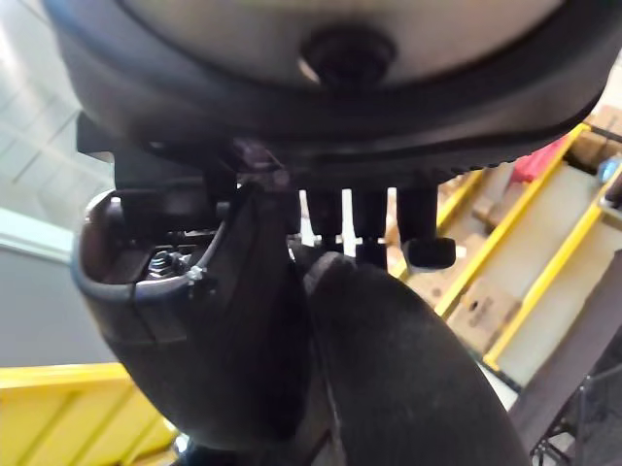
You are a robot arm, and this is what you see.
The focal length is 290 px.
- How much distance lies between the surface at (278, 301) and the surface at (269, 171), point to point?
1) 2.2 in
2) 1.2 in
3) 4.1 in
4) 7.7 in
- 2
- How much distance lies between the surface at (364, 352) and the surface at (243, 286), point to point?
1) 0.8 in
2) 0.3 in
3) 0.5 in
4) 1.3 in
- 4
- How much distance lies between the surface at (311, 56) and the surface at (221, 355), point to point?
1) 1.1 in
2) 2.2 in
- 2
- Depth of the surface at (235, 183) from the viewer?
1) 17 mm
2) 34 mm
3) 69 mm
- 3
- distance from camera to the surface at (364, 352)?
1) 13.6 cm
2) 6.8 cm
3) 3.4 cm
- 2
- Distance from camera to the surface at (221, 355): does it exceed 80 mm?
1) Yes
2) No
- 2
